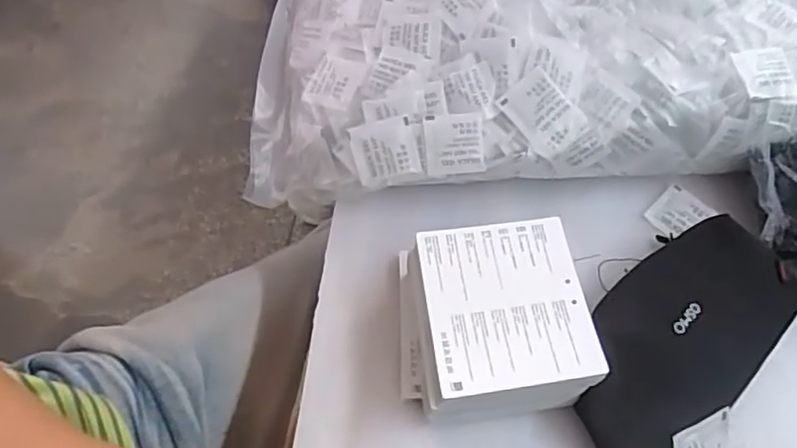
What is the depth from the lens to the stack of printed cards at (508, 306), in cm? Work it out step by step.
Edge pixels: (492, 224), (518, 414)
Physical size across the line of sight ≈ 11.6 cm
Size in the image = √((518 - 492)² + (414 - 224)²) = 192 px
Focal length ≈ 620 px
Depth = focal length · physical size / size in the image = 620 · 11.6 / 192 = 37.5 cm
